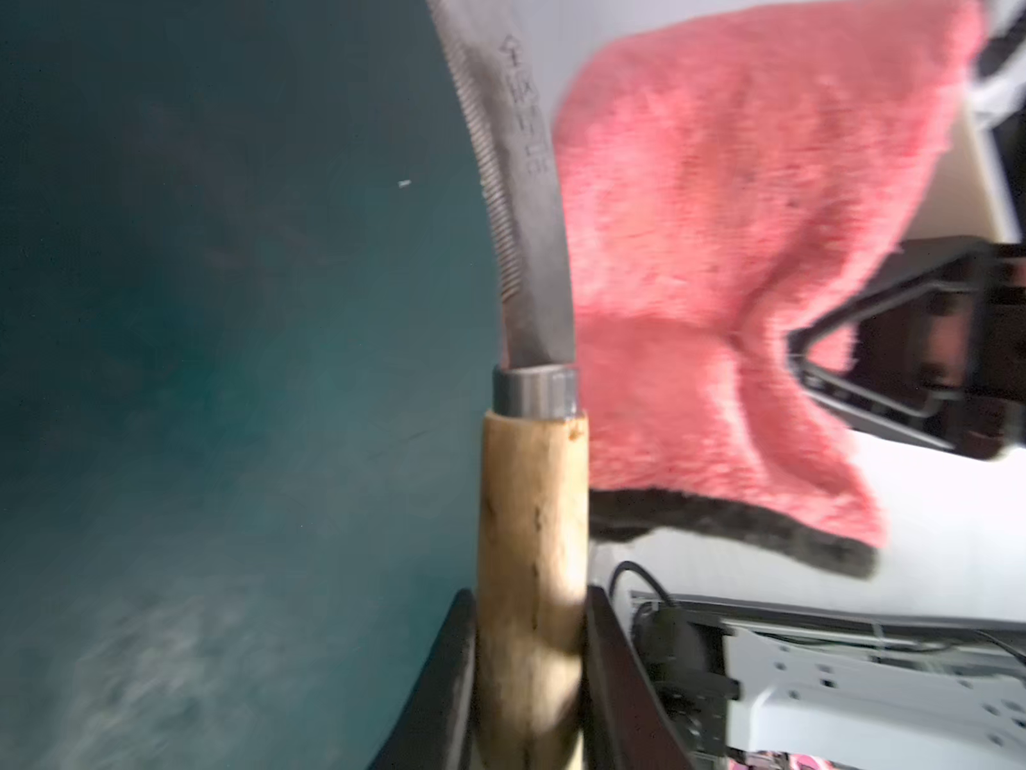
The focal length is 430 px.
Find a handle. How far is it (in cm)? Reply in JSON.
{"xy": [529, 656], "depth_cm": 6.4}
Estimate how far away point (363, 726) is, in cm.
19.4
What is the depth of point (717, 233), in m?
0.131
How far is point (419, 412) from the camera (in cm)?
24.9
